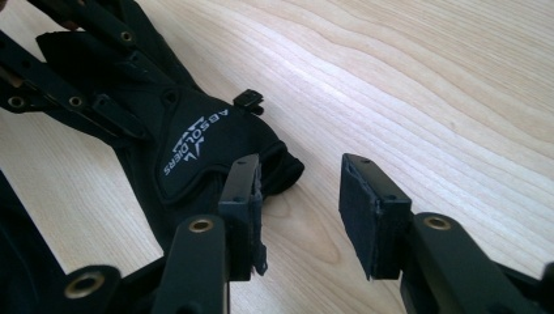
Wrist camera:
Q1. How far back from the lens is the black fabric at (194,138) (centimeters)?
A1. 14.9 cm

